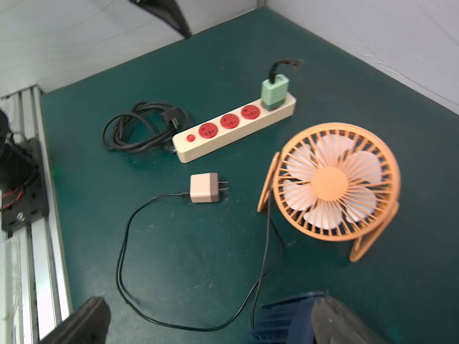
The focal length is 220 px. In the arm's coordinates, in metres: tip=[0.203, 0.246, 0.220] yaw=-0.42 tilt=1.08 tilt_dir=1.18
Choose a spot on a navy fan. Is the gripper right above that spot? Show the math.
Navy fan: pixel (281, 333)
Where the gripper would land: (216, 338)
Gap right in the picture ≈ 0.057 m
Gap up in the picture ≈ -0.001 m
Picture right, in the arm's axes = (cos(yaw), sin(yaw)) = (cos(-0.42), sin(-0.42)) = (0.913, -0.408)
Picture up, in the arm's axes = (-sin(yaw), cos(yaw)) = (0.408, 0.913)
Move = gap right · picture right + gap up · picture up = 0.057 · (0.913, -0.408) + (-0.001) · (0.408, 0.913) = (0.052, -0.024) m
Target = tip + move = (0.203, 0.246) + (0.052, -0.024) = (0.255, 0.222) m
Length of the move = √(0.052² + (-0.024)²) = 0.057 m
Lined up (within 0.02 m)? 0.057 ≥ 0.02, so no
